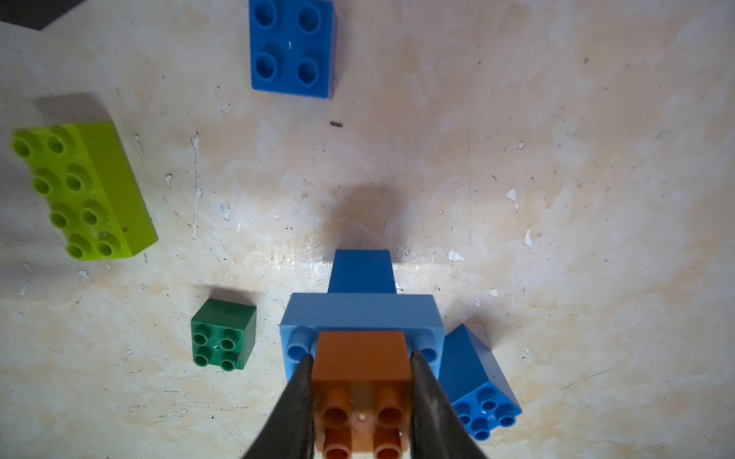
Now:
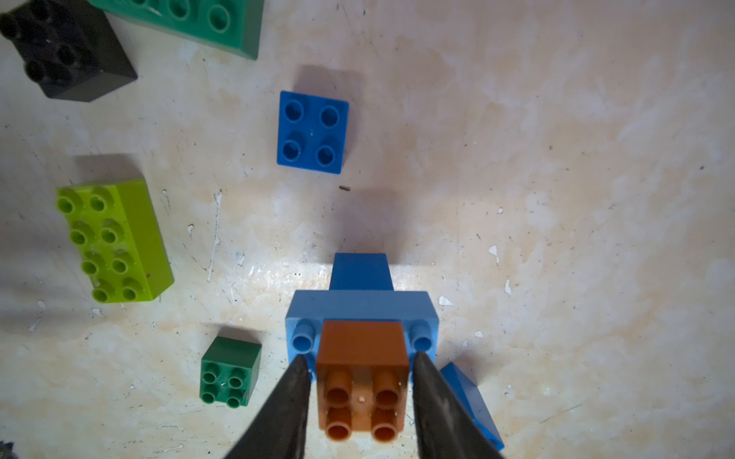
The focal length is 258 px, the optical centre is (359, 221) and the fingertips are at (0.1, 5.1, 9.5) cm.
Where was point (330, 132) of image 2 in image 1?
[312, 41]
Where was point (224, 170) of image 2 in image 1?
[199, 108]
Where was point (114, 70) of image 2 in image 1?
out of view
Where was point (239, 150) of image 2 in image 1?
[213, 81]
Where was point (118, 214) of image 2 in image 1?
[82, 158]
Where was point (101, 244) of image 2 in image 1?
[67, 193]
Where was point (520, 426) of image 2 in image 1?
[538, 393]
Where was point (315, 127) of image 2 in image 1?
[293, 36]
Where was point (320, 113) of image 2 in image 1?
[297, 15]
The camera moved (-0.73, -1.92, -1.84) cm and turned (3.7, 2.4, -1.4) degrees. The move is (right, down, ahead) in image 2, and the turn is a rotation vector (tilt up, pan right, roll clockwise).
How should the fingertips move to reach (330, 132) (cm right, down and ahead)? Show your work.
Same point in image 1: (312, 41)
Lens distortion: small
Without the rotation = (312, 41) rotated by (-3.7, -2.4, 1.4) degrees = (307, 62)
Shift in y = 62 - 132 = -70 px
Pixels from centre = 62 - 221 = -159 px
Depth = (focal length * move down - pixels from centre * move ahead) / shift = (258 * (-1.92) - (-159) * (-1.84)) / (-70) = (-495.36 - 292.56) / (-70) = -787.92 / (-70) = 11.3 cm
Right of the camera ~ -1.2 cm
Down from the camera ~ -3.6 cm
From the fingertips = (right, down, depth) - fingertips = (-1.2, -3.6, 11.3) - (0.1, 5.1, 9.5) = (-1.3, -8.7, 1.8) cm
Between the fingers? no
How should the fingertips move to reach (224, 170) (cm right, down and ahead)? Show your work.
Same point in image 1: (199, 108)
Lens distortion: small
Without the rotation = (199, 108) rotated by (-3.7, -2.4, 1.4) degrees = (191, 121)
Shift in y = 121 - 170 = -49 px
Pixels from centre = 121 - 221 = -100 px
Depth = (focal length * move down - pixels from centre * move ahead) / shift = (258 * (-1.92) - (-100) * (-1.84)) / (-49) = (-495.36 - 184) / (-49) = -679.36 / (-49) = 13.9 cm
Right of the camera ~ -7.2 cm
Down from the camera ~ -2.5 cm
From the fingertips = (right, down, depth) - fingertips = (-7.2, -2.5, 13.9) - (0.1, 5.1, 9.5) = (-7.3, -7.6, 4.4) cm
Between the fingers? no
